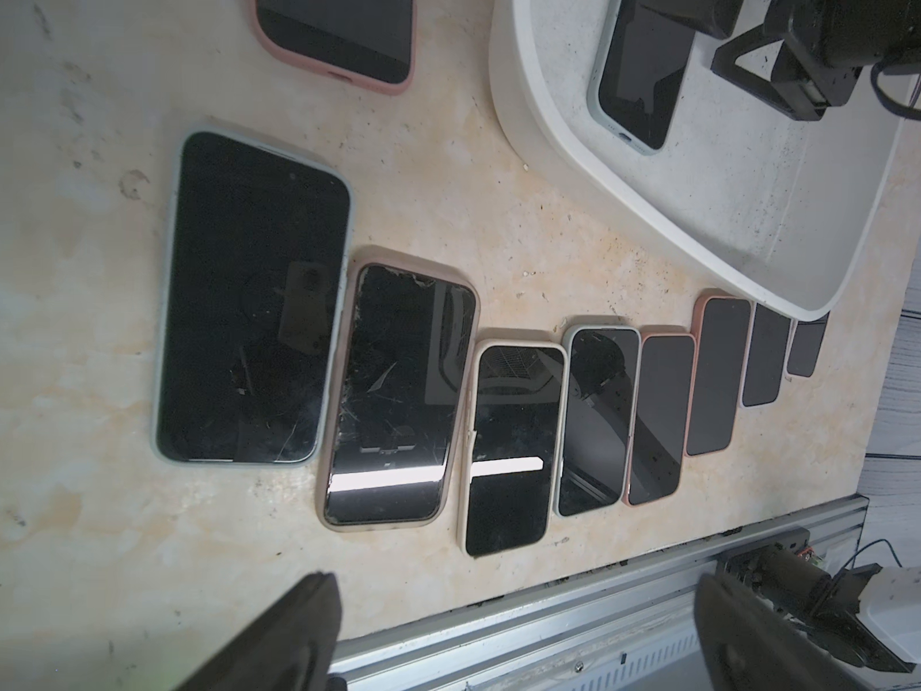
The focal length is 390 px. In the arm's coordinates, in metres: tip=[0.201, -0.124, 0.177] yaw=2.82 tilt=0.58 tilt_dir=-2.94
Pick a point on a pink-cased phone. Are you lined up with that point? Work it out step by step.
Pink-cased phone: at (286, 56)
Where the gripper would land: (372, 407)
Error right in the image ≈ -0.029 m
Error up in the image ≈ 0.169 m
Image right, in the arm's axes = (cos(yaw), sin(yaw)) = (cos(2.82), sin(2.82)) = (-0.949, 0.316)
Image up, in the arm's axes = (-sin(yaw), cos(yaw)) = (-0.316, -0.949)
Move = error right * image right + error up * image up = -0.029 * (-0.949, 0.316) + 0.169 * (-0.316, -0.949) = (-0.026, -0.170) m
New position = tip + move = (0.201, -0.124) + (-0.026, -0.170) = (0.175, -0.294) m
Length of the move = sqrt((-0.026)^2 + (-0.170)^2) = 0.172 m
Lined up (within 0.02 m)? 0.172 >= 0.02, so no
